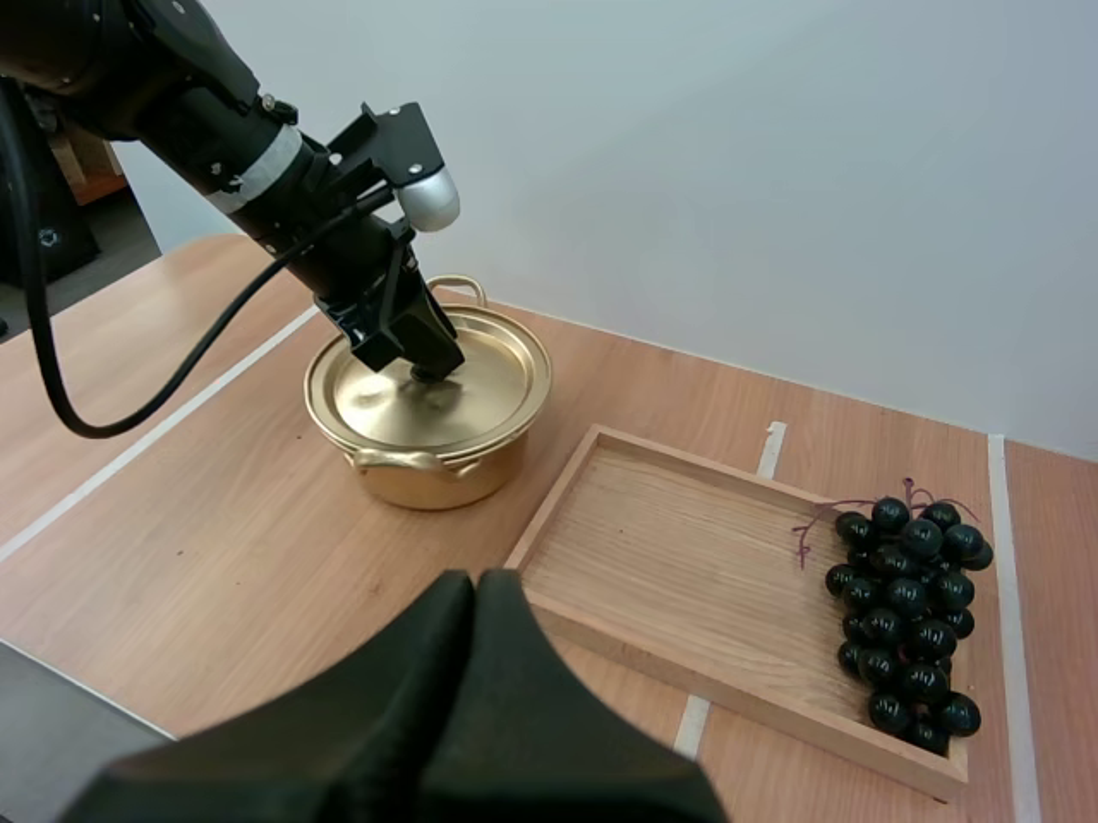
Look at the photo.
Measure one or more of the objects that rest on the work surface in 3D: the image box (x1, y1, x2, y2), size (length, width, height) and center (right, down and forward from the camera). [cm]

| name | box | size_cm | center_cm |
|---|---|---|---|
| wooden tray | [508, 427, 968, 799] | [25.8, 16.2, 2.3] | [11.6, 10.5, 41.4] |

